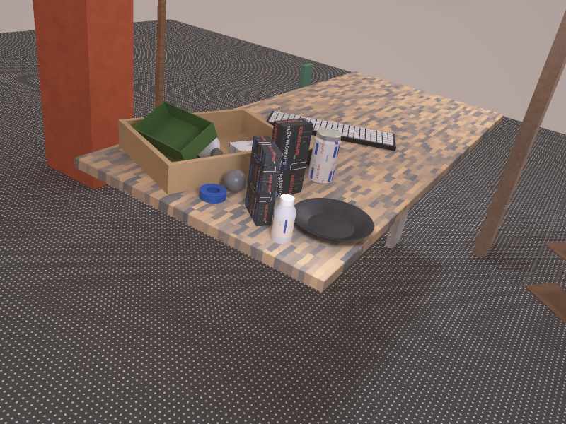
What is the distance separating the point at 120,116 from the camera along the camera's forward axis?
8.806 ft

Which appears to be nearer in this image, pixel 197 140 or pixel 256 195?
pixel 256 195

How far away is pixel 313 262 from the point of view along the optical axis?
105.9cm

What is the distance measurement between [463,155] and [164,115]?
1.02m

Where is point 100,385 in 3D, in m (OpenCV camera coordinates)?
(-0.582, 0.553, 1.650)

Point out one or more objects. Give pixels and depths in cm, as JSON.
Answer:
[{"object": "jar", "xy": [324, 155], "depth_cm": 134.0}, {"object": "tray", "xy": [176, 131], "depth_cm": 137.9}, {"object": "box", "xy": [263, 180], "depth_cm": 109.5}]

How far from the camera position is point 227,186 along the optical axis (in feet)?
4.09

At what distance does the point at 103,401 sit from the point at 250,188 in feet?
2.97

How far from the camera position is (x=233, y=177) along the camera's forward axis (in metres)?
1.24

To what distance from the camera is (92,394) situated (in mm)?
1616

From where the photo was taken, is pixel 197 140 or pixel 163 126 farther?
pixel 163 126

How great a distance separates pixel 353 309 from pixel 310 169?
0.97 meters

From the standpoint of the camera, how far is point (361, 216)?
1.22 m

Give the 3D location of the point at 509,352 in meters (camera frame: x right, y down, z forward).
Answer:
(0.906, 0.561, 2.073)

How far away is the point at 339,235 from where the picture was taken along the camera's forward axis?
45.62 inches

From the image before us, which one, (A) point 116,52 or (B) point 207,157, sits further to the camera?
(A) point 116,52

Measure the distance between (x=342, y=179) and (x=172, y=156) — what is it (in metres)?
0.47

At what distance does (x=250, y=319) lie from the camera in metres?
2.02
